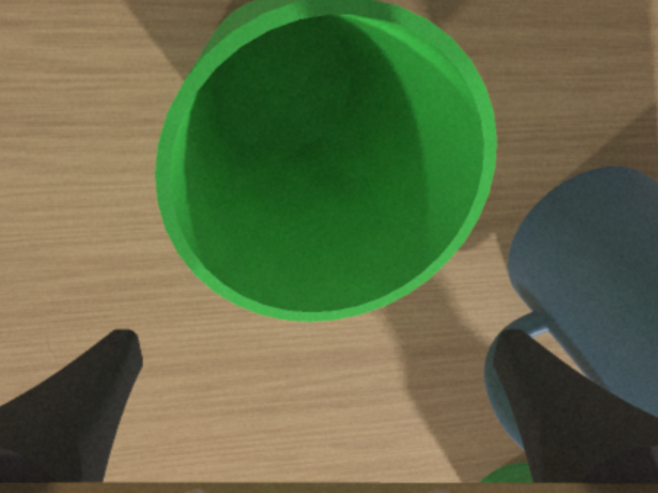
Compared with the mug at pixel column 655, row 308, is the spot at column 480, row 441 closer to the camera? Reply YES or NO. NO
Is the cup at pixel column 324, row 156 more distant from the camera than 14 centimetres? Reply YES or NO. YES
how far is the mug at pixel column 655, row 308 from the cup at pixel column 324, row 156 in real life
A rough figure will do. 12 centimetres
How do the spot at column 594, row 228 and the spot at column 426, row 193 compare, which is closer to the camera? the spot at column 426, row 193
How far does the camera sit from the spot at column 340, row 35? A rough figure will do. 18 centimetres
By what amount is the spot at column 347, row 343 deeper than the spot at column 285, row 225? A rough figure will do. 9 centimetres
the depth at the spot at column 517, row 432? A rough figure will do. 21 centimetres
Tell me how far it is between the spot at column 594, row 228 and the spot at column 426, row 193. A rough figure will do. 10 centimetres
